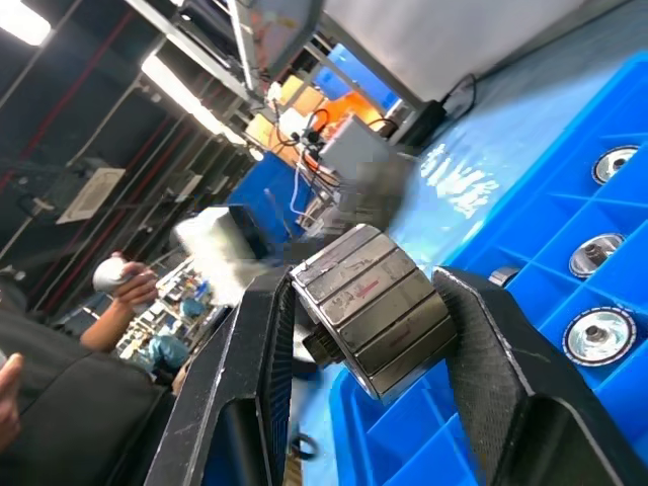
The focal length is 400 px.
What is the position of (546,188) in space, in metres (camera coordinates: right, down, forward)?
(0.170, -0.043, 0.297)

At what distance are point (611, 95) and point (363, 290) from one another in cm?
31.3

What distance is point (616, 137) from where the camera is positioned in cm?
28.2

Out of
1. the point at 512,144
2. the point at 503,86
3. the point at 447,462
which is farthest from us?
the point at 503,86

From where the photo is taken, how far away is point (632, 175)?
0.245m

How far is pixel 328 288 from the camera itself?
9.2 centimetres

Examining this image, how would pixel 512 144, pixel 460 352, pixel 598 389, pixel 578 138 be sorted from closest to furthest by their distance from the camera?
pixel 460 352 → pixel 598 389 → pixel 578 138 → pixel 512 144

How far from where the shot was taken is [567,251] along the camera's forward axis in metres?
0.252

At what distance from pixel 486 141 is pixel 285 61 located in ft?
2.273

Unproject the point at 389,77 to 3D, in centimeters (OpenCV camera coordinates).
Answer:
(21.5, -52.0, 122.4)

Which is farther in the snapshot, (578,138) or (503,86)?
(503,86)

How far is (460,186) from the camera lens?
0.560 metres

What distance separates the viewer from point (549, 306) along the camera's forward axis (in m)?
0.243

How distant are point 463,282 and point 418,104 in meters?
1.258

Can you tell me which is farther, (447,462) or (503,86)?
(503,86)

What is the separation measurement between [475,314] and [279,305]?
0.132 ft

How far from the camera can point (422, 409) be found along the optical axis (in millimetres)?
263

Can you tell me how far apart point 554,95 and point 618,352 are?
0.436 metres

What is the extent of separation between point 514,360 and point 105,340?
0.957m

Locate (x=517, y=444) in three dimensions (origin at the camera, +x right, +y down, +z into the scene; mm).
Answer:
(33, 33, 66)

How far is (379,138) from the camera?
2.813 feet

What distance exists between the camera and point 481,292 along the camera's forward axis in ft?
0.267

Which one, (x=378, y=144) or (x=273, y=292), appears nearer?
(x=273, y=292)
